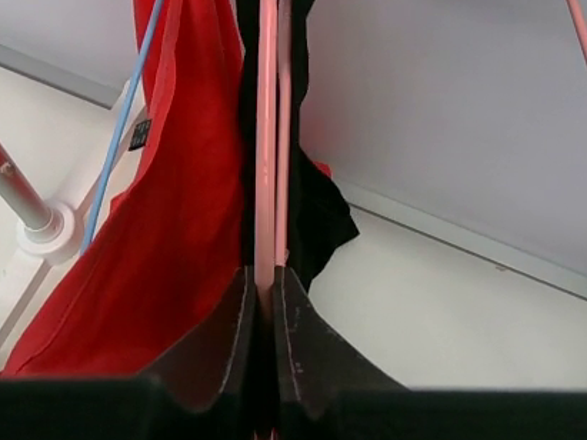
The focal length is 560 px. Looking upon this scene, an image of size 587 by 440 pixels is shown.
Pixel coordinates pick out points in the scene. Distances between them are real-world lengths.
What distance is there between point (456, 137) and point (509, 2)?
13.4 centimetres

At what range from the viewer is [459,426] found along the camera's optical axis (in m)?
0.033

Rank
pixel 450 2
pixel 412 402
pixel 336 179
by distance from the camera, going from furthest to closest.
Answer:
1. pixel 336 179
2. pixel 450 2
3. pixel 412 402

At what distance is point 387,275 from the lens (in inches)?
20.98

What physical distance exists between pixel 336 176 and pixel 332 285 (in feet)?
0.373

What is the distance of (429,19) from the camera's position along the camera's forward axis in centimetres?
36.8

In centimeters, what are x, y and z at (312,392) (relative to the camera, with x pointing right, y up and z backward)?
(0.2, -2.2, -7.3)

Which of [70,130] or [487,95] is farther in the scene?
[70,130]

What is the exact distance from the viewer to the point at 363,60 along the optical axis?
423mm

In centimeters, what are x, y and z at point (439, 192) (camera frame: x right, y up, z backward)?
(13.5, 2.6, -52.4)

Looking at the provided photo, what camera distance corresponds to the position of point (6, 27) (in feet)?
1.951

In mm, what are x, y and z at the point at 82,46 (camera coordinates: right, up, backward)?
(-220, 181, -567)

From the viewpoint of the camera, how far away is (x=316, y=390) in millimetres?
73

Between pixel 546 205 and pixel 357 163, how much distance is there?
0.168 meters

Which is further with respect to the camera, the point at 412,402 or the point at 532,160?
the point at 532,160

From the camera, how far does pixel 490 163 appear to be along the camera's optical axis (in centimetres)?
46.4

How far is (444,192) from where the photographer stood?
521mm

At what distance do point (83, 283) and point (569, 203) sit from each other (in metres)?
0.401

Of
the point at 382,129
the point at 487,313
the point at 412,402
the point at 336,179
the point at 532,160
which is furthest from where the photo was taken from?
the point at 336,179

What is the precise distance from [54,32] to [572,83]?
48.4 cm

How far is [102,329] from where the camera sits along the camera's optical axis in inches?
8.59

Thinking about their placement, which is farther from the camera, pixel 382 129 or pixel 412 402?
pixel 382 129

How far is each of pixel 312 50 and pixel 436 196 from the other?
0.190 meters
